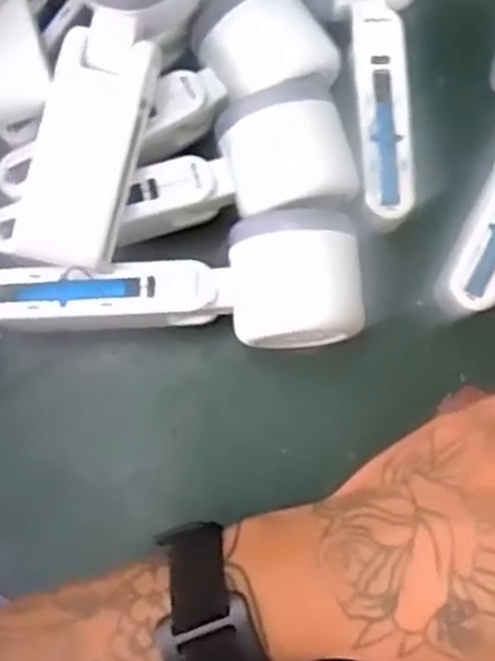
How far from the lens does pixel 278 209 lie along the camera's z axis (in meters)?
0.38

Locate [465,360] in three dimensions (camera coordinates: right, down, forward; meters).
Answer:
(0.106, 0.014, 0.404)

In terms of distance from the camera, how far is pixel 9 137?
37.8cm

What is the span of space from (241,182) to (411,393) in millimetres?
131

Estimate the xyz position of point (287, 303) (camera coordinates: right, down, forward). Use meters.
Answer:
(0.018, -0.013, 0.375)

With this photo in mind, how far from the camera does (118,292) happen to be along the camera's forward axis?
37.2cm

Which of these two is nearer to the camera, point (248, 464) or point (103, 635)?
point (103, 635)

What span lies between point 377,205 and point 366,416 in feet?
0.34

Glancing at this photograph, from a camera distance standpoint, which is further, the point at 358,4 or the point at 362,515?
the point at 358,4

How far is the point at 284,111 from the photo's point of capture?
0.38m

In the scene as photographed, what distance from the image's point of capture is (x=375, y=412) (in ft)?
1.34

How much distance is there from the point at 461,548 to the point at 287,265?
0.464ft

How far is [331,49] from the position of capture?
38.8cm

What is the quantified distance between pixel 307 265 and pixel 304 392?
2.63 inches

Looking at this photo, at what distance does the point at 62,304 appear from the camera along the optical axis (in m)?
0.37

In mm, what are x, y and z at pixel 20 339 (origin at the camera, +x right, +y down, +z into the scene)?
(-108, 4, 405)

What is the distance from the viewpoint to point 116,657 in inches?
12.18

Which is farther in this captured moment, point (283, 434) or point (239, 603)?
point (283, 434)

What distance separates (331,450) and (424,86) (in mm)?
197

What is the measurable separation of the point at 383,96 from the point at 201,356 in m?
0.15

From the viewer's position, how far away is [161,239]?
408 millimetres
